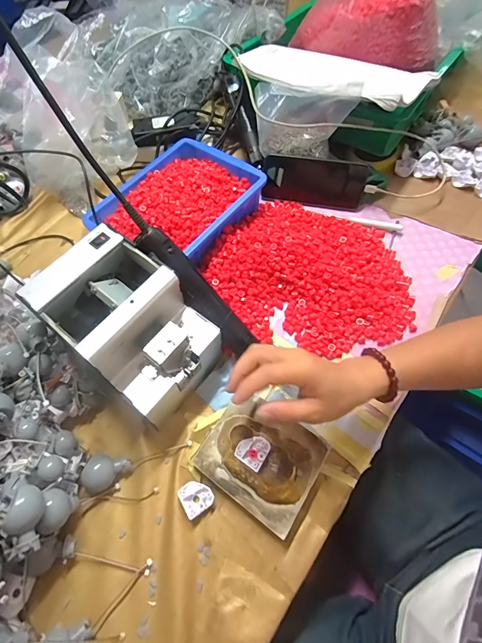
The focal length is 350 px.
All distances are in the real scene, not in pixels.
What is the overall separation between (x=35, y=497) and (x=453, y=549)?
0.474 meters

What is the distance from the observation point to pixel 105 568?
0.375 metres

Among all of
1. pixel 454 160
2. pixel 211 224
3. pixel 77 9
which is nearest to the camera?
pixel 211 224

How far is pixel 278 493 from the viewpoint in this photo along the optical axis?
0.384 m

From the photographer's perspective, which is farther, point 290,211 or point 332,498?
point 290,211

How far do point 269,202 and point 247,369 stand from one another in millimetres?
364

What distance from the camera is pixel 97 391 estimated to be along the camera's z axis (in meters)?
0.425

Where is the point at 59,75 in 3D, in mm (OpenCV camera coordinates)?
(-287, -390, 490)

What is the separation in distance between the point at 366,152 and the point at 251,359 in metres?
0.498

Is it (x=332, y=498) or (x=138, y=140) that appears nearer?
(x=332, y=498)

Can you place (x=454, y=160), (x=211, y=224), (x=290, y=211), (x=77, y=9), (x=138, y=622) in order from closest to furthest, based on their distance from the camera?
(x=138, y=622), (x=211, y=224), (x=290, y=211), (x=454, y=160), (x=77, y=9)

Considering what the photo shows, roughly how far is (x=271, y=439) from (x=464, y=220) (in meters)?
0.479

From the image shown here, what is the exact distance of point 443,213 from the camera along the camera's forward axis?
60.3cm

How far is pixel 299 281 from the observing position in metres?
0.507

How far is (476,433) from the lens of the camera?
32.74 inches

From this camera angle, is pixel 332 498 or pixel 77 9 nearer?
pixel 332 498

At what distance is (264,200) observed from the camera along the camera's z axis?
60.4 cm

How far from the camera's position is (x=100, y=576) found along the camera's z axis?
0.373 meters

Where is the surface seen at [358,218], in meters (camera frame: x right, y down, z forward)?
(0.191, -0.175, 0.584)

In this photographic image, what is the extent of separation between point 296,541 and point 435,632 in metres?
0.137

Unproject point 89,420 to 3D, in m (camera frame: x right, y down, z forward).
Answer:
(-0.189, 0.118, 0.434)

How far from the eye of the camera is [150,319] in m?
0.385

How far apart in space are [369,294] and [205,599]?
396 mm
